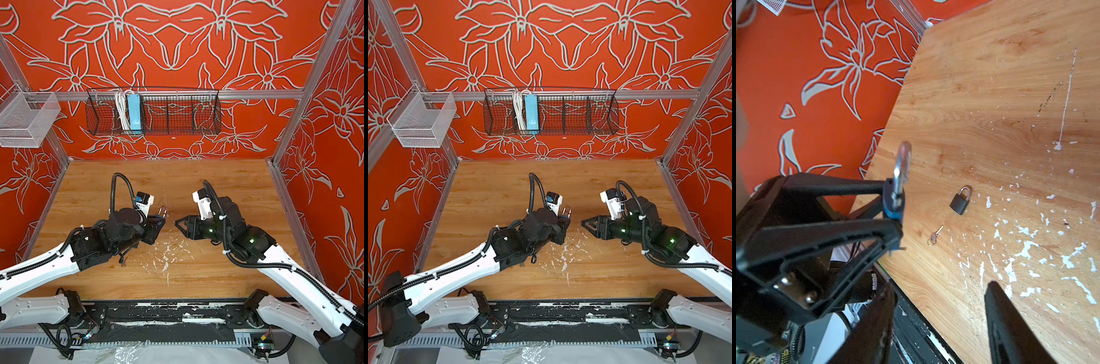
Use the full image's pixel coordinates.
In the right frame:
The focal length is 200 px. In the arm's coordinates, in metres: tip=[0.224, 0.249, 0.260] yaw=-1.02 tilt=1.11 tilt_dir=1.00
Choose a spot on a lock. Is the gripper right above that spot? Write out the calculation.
Lock: at (893, 202)
Going straight down, the gripper lands at: (1066, 288)
Gap right in the picture ≈ -0.037 m
Gap up in the picture ≈ 0.050 m
Picture right, in the arm's axes = (cos(yaw), sin(yaw)) = (cos(-1.02), sin(-1.02)) = (0.523, -0.852)
Picture up, in the arm's axes = (-sin(yaw), cos(yaw)) = (0.852, 0.523)
Move = gap right × picture right + gap up × picture up = -0.037 × (0.523, -0.852) + 0.050 × (0.852, 0.523) = (0.023, 0.058) m
Target = tip + move = (0.224, 0.249) + (0.023, 0.058) = (0.247, 0.307) m
Length of the move = √(0.023² + 0.058²) = 0.062 m
Lined up (within 0.02 m)? 0.062 ≥ 0.02, so no
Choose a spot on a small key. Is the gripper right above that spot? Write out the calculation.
Small key: at (936, 234)
Going straight down, the gripper lands at: (1066, 288)
Gap right in the picture ≈ -0.219 m
Gap up in the picture ≈ 0.095 m
Picture right, in the arm's axes = (cos(yaw), sin(yaw)) = (cos(-1.02), sin(-1.02)) = (0.523, -0.852)
Picture up, in the arm's axes = (-sin(yaw), cos(yaw)) = (0.852, 0.523)
Move = gap right × picture right + gap up × picture up = -0.219 × (0.523, -0.852) + 0.095 × (0.852, 0.523) = (-0.034, 0.236) m
Target = tip + move = (0.224, 0.249) + (-0.034, 0.236) = (0.190, 0.485) m
Length of the move = √((-0.034)² + 0.236²) = 0.238 m
Lined up (within 0.02 m)? 0.238 ≥ 0.02, so no
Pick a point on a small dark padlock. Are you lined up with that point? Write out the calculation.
Small dark padlock: at (960, 200)
Going straight down, the gripper lands at: (1066, 288)
Gap right in the picture ≈ -0.145 m
Gap up in the picture ≈ 0.143 m
Picture right, in the arm's axes = (cos(yaw), sin(yaw)) = (cos(-1.02), sin(-1.02)) = (0.523, -0.852)
Picture up, in the arm's axes = (-sin(yaw), cos(yaw)) = (0.852, 0.523)
Move = gap right × picture right + gap up × picture up = -0.145 × (0.523, -0.852) + 0.143 × (0.852, 0.523) = (0.046, 0.198) m
Target = tip + move = (0.224, 0.249) + (0.046, 0.198) = (0.270, 0.447) m
Length of the move = √(0.046² + 0.198²) = 0.203 m
Lined up (within 0.02 m)? 0.203 ≥ 0.02, so no
